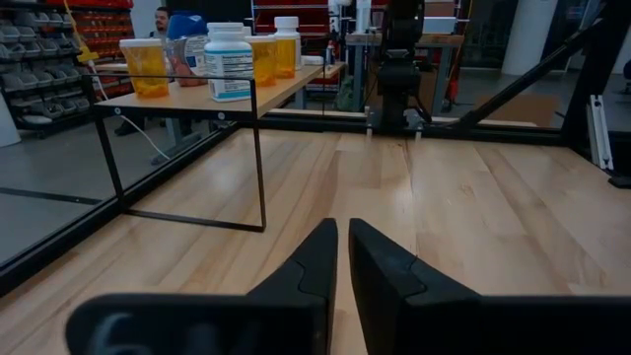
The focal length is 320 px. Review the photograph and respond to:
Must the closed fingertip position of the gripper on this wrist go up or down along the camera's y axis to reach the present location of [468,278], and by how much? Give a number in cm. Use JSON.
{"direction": "down", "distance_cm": 8.0}

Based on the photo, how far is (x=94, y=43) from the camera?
3828 mm

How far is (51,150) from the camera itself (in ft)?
9.667

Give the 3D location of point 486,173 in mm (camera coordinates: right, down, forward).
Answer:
(291, -13, 548)

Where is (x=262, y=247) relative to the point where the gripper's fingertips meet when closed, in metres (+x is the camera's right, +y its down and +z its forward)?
(-0.073, 0.057, 0.257)

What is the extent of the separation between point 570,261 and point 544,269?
1.52 inches

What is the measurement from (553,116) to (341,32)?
1.739 meters

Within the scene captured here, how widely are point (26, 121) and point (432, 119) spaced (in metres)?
3.970

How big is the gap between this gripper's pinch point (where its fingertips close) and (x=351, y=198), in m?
0.360

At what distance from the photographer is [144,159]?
2777 mm

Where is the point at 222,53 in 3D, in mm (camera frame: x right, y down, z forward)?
(-103, -137, 344)

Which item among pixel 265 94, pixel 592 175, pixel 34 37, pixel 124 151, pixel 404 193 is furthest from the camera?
pixel 34 37

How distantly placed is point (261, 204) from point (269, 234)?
0.038 m

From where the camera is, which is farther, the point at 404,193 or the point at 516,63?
the point at 516,63

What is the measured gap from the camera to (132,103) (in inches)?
14.46

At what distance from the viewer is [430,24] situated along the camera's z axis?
2.115m

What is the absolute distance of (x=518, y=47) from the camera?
17.641ft

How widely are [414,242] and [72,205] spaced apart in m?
2.414

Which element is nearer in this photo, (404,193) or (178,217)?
(178,217)

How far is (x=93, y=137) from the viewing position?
325.8cm

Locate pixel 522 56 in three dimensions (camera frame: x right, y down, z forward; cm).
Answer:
(349.0, -211.6, 539.8)

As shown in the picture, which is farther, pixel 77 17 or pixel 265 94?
pixel 77 17

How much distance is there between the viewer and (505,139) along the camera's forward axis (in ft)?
2.259

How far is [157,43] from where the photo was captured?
37.3cm

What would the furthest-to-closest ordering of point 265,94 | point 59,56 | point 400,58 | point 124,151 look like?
1. point 59,56
2. point 124,151
3. point 400,58
4. point 265,94

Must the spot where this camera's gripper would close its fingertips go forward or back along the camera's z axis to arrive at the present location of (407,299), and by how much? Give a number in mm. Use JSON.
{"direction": "back", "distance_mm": 50}

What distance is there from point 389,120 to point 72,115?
411.9cm
